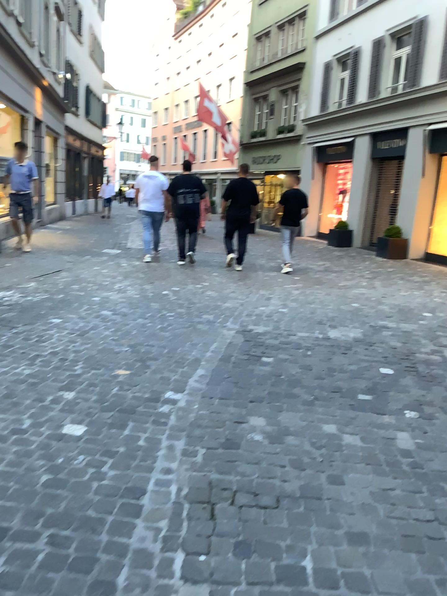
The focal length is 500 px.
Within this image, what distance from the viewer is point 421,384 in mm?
3543

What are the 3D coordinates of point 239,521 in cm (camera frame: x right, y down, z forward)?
(7, 89, 193)

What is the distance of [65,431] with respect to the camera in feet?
8.30

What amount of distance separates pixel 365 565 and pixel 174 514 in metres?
0.73

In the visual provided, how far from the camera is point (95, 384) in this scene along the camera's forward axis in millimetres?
3168

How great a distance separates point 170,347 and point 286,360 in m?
0.96

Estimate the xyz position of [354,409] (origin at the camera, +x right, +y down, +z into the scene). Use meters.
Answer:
(0.80, 0.72, 3.04)

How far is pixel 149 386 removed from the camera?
127 inches

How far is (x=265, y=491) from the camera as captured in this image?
214 centimetres

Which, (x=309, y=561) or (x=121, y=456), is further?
(x=121, y=456)

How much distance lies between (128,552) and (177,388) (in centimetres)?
151

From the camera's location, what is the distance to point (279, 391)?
3281 mm

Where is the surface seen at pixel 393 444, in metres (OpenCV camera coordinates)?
(0.90, 0.81, 2.62)

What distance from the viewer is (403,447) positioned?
259 centimetres

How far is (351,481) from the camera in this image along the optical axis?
2.24 meters

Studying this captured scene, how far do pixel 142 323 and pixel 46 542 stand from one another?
118 inches

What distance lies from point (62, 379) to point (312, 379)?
169 cm

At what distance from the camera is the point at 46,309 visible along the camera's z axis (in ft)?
15.7

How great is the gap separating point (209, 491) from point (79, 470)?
59cm
